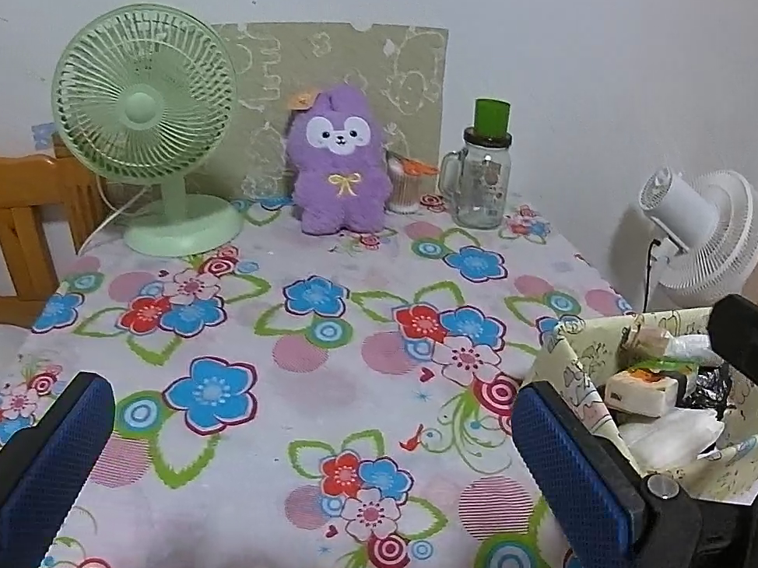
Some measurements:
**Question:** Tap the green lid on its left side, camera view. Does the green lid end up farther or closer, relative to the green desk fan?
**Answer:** farther

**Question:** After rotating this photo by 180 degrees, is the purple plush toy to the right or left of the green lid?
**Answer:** right

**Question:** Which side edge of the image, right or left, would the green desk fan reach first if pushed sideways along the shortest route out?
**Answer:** left

